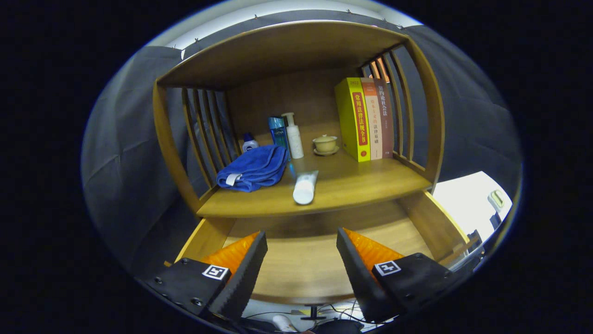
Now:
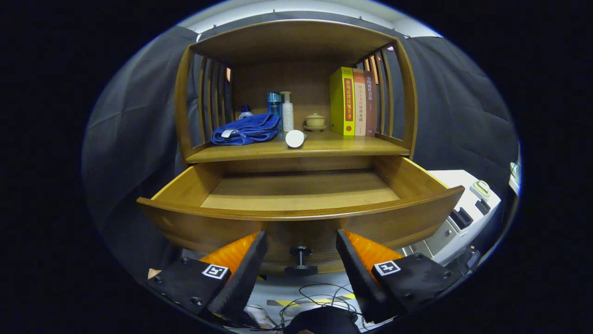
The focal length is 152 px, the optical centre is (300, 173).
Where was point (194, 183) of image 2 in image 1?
[210, 233]
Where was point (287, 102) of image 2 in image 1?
[291, 125]
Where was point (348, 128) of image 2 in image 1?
[363, 153]
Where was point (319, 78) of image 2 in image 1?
[323, 90]
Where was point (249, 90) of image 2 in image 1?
[247, 113]
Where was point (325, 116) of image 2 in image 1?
[336, 135]
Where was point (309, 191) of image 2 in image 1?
[326, 233]
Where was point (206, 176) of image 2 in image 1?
[220, 224]
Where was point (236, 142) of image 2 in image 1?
[242, 188]
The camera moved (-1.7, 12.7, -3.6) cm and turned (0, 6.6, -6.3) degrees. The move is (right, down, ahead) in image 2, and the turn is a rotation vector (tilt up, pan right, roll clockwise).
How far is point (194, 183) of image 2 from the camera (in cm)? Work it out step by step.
Same point in image 1: (210, 233)
Lens distortion: too large to triangulate
Depth ≈ 33.2 cm
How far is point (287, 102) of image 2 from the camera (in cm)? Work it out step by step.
Same point in image 1: (291, 125)
Lens distortion: too large to triangulate
Depth ≈ 56.8 cm
